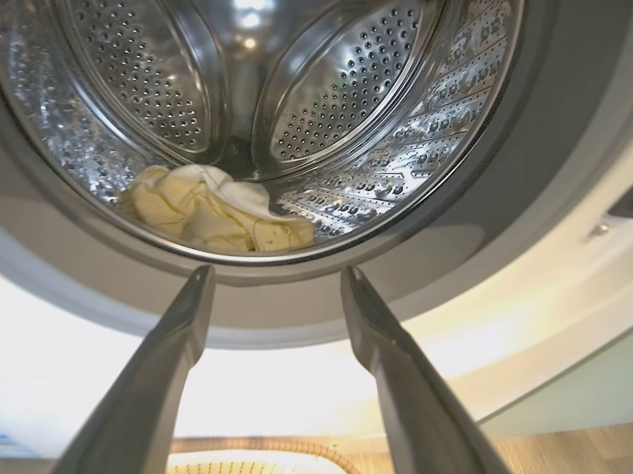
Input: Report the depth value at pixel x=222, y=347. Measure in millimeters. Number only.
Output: 241
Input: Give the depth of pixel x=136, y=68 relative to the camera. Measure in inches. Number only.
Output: 15.1
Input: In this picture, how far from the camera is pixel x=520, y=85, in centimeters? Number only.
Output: 19.5
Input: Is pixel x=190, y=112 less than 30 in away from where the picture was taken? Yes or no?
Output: yes
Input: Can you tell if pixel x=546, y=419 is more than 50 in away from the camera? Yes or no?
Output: no
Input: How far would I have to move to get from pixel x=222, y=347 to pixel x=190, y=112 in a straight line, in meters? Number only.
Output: 0.351
